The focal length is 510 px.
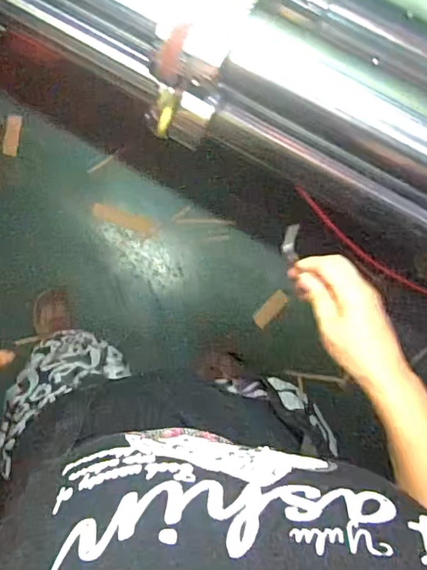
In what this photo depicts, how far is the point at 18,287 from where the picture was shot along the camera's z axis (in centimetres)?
135.9

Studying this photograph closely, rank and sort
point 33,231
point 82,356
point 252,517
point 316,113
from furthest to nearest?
point 33,231 > point 82,356 > point 316,113 > point 252,517

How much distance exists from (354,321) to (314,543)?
244mm

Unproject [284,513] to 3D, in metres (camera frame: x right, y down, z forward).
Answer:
(0.032, 0.111, 0.279)

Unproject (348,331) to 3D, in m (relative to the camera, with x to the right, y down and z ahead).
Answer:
(0.114, 0.037, 0.484)

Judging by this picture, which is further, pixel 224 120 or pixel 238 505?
pixel 224 120

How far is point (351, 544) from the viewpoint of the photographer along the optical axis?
278 millimetres

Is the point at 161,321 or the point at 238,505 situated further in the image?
the point at 161,321

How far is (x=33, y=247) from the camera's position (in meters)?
1.359

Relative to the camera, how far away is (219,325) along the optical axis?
142.5cm

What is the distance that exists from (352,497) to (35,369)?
1.621ft

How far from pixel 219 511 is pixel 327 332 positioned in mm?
253

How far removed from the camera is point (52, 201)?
53.67 inches

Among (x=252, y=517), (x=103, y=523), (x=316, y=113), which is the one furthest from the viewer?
(x=316, y=113)

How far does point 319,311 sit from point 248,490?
239 mm

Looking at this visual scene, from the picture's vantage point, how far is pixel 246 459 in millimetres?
309

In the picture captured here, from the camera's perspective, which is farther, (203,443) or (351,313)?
(351,313)

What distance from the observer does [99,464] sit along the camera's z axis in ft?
0.918

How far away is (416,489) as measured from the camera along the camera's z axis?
45.8 centimetres

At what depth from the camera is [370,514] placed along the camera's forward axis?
0.979ft

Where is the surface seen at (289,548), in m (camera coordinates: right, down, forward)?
(0.032, 0.120, 0.264)

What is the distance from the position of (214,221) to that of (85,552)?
1260 millimetres

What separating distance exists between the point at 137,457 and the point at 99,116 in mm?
1265
